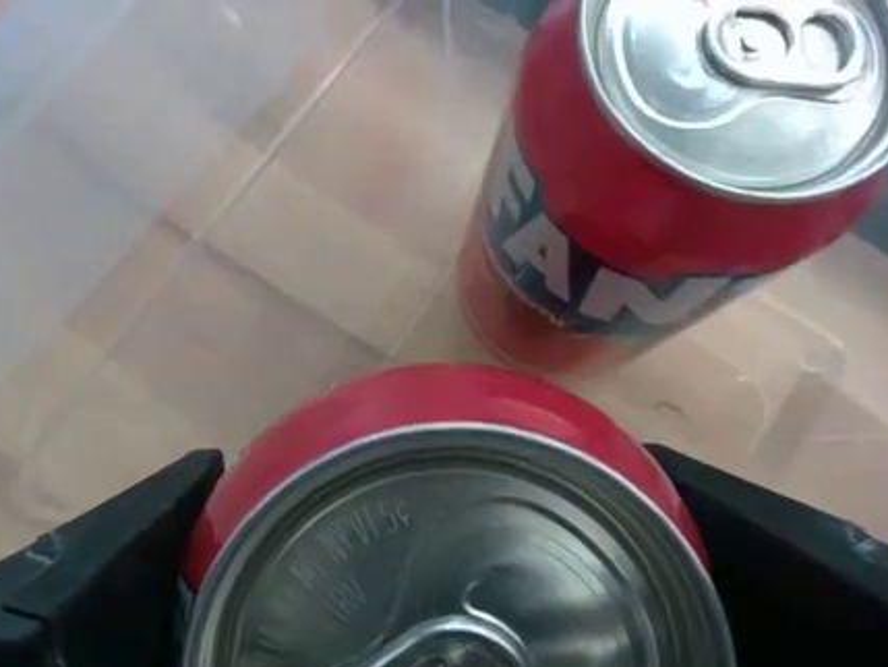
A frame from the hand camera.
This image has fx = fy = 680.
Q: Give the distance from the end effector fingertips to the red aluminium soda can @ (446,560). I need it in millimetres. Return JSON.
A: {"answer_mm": 33}
